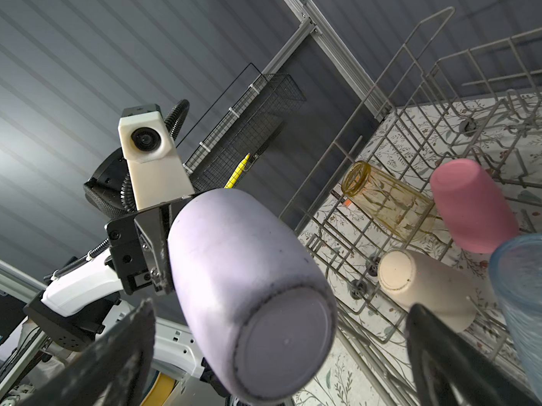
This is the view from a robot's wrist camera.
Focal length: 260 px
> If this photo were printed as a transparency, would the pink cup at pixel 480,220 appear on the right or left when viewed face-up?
right
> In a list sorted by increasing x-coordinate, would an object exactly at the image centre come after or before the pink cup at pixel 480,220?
before
